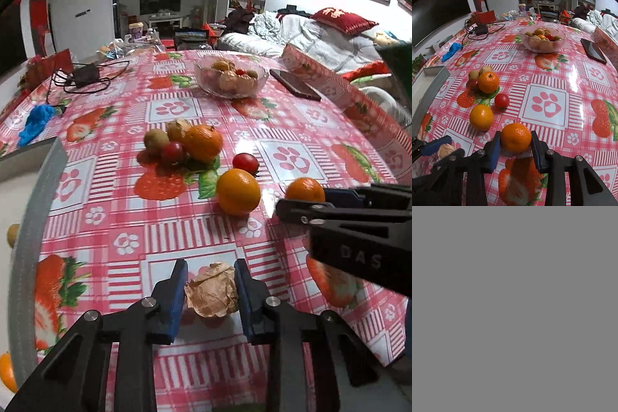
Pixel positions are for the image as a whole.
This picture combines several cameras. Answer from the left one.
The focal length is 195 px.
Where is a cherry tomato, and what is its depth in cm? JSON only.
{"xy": [245, 162], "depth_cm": 16.7}
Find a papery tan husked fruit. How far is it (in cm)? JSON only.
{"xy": [214, 296], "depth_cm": 9.5}
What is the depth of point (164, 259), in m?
0.135
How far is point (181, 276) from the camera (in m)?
0.101
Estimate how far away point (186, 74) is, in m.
0.325
